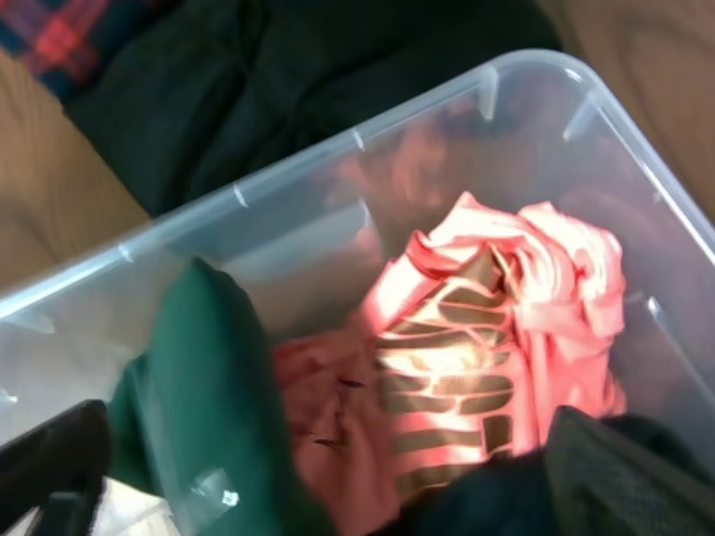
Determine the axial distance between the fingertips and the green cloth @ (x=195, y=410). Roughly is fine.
6 centimeters

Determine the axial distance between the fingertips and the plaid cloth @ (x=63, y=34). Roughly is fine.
31 centimeters

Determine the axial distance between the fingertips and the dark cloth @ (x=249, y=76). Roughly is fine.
26 centimeters

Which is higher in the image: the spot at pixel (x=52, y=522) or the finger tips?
the finger tips

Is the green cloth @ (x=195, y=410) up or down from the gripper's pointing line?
down

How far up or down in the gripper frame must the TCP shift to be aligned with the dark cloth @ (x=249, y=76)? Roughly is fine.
5 centimeters up

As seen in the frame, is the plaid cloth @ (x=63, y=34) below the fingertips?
no

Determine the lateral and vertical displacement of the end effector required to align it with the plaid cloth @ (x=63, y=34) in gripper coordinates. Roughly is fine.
19 centimeters left; 8 centimeters up

